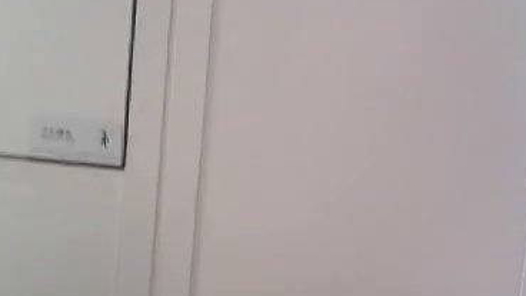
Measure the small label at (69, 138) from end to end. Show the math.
True size ≈ 14.5 cm
Opposite edges: (31, 135), (122, 144)
Apparent size = sqrt((122 - 31)^2 + (144 - 135)^2) = 91 px
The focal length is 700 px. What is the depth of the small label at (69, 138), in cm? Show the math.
Depth = focal length * true size / apparent size = 700 * 14.5 / 91 = 111.5 cm
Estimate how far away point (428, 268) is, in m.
1.083
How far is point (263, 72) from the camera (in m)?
1.086
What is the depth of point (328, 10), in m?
1.077
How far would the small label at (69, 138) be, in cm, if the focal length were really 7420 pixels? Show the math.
Depth = focal length * true size / apparent size = 7420 * 14.5 / 91 = 1182.3 cm
